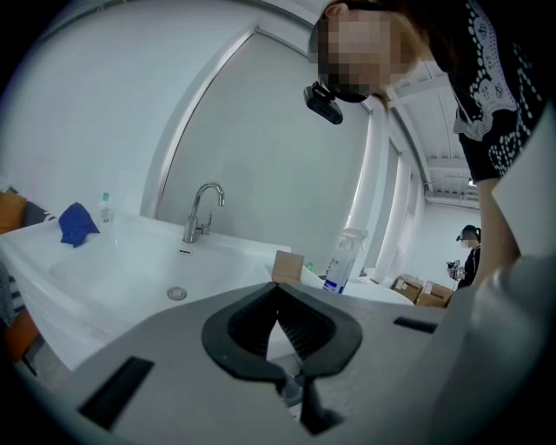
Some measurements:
<question>In this picture, how far from the camera is the point at (372,203) (cm)? A rough figure will do. Answer in JSON.</question>
<answer>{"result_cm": 110}</answer>
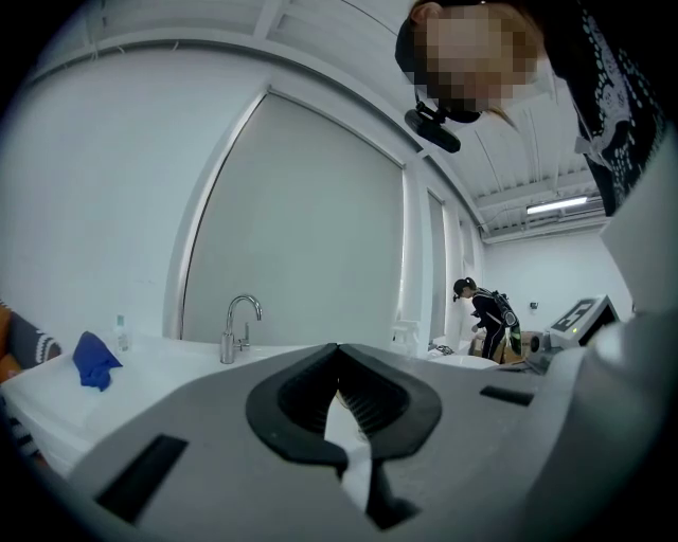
<question>In this picture, how far from the camera is the point at (261,228) (cm)? A rough figure will do. Answer in JSON.</question>
<answer>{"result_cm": 78}</answer>
